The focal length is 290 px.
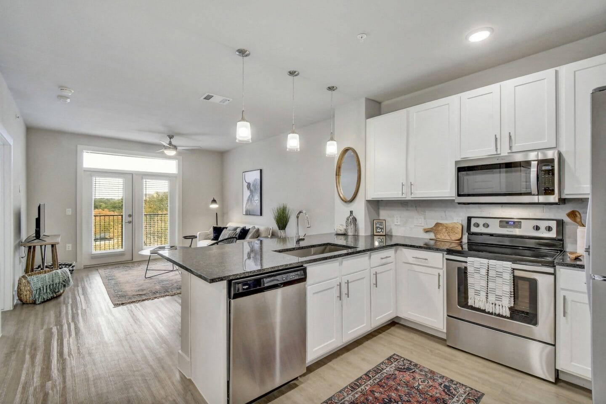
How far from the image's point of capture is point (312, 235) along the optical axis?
3.60 m

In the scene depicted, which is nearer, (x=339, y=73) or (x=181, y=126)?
(x=339, y=73)

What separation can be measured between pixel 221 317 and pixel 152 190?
560 cm

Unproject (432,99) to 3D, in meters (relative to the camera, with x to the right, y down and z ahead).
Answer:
(1.43, -1.13, 3.18)

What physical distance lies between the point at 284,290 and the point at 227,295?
1.34 ft

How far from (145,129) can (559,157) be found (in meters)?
5.62

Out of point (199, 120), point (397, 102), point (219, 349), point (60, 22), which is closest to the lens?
point (219, 349)

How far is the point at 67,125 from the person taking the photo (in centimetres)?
486

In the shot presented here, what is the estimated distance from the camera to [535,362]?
206 centimetres

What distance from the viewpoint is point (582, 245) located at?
207 cm

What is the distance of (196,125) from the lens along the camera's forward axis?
15.8ft

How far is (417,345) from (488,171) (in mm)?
1655

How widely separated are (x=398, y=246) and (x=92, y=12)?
3.09m

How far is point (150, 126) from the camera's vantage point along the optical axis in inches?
191

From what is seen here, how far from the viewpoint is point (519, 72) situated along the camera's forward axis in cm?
260

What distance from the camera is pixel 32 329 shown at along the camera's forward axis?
115 inches

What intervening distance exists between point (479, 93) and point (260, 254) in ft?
7.76

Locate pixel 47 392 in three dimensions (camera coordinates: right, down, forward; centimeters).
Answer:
(-173, 129, 196)

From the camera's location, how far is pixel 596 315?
4.56ft

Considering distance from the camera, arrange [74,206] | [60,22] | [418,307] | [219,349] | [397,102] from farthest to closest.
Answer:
[74,206] → [397,102] → [418,307] → [60,22] → [219,349]

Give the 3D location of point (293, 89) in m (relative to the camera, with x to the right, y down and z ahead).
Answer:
(-0.11, -1.28, 3.29)

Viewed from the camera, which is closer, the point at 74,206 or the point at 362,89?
the point at 362,89

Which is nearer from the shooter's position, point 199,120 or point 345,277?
point 345,277
